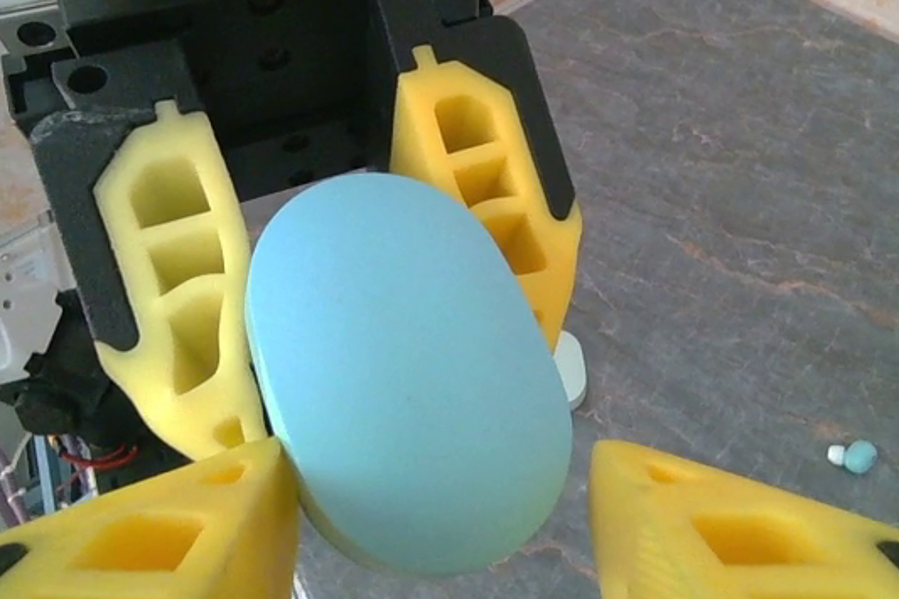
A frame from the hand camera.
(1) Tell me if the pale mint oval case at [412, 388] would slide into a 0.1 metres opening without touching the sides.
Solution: yep
